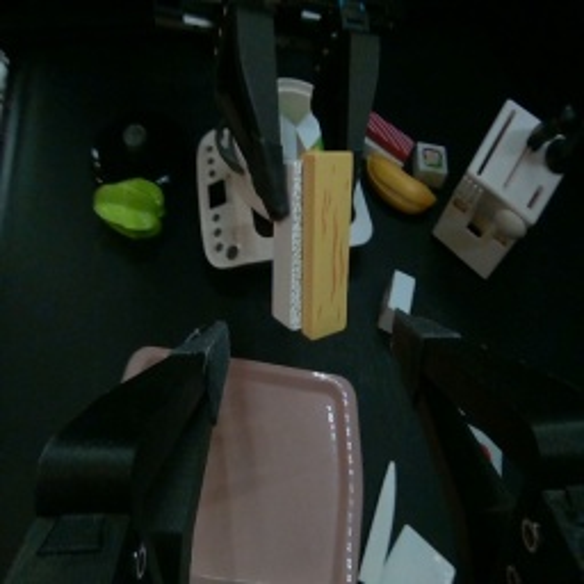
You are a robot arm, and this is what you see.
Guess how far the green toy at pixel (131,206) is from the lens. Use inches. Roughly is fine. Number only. 15
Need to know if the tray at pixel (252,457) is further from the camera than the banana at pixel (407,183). no
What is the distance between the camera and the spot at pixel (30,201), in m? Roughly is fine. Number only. 0.44
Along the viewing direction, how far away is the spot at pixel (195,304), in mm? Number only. 392
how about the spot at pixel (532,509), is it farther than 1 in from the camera yes
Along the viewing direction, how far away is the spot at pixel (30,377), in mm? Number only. 353
